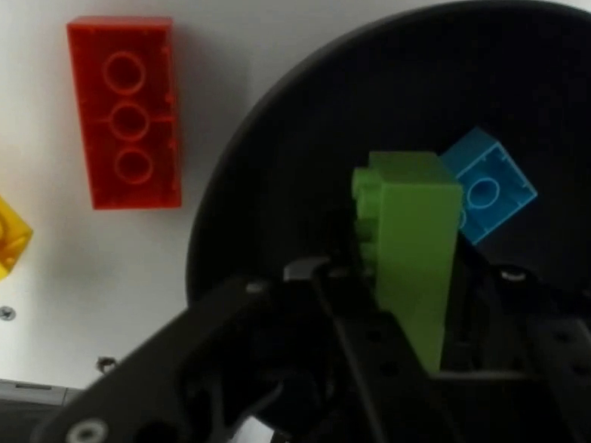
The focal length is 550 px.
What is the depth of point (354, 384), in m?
0.085
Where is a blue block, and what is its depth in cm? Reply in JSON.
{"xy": [497, 189], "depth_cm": 21.2}
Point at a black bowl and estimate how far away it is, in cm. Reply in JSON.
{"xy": [521, 66], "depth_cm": 19.1}
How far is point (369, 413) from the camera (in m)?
0.075
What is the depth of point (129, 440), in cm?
8.0
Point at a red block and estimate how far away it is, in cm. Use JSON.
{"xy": [121, 61], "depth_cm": 18.0}
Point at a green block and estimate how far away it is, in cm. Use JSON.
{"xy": [407, 191], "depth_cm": 14.5}
